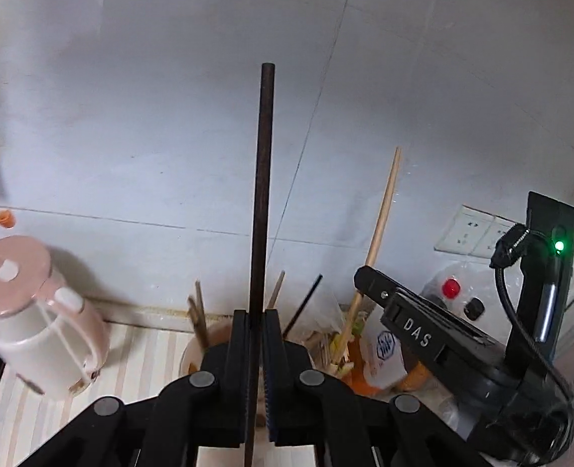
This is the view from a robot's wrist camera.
sensor-to-spot at pixel (x=380, y=287) distance (centimeters) = 20.6
distance from the white wall located at (x=175, y=123) to the pink kettle located at (x=34, y=319) (centimeters) = 27.5
range the striped counter located at (x=160, y=364) to the spot at pixel (x=461, y=358) (centimeters) = 48.7
depth reading for the striped counter located at (x=160, y=364) (centimeters) = 46.6
distance camera to the pink kettle located at (x=34, y=319) (centimeters) = 25.3
the white wall located at (x=175, y=123) depth (from camera) (centimeters) = 29.9
farther object (the spot at pixel (x=442, y=176) | the spot at pixel (x=405, y=17)) = spot at pixel (x=442, y=176)
